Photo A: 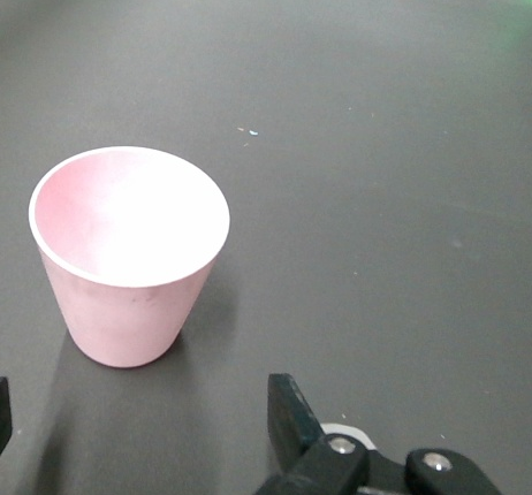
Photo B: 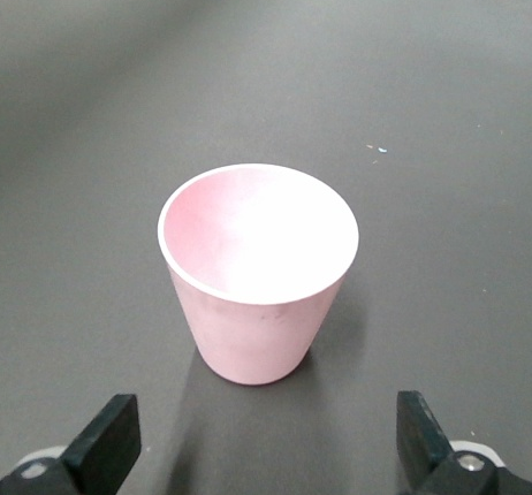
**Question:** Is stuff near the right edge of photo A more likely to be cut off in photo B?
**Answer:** yes

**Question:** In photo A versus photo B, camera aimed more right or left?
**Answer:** right

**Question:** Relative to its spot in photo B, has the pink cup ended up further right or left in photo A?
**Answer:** left

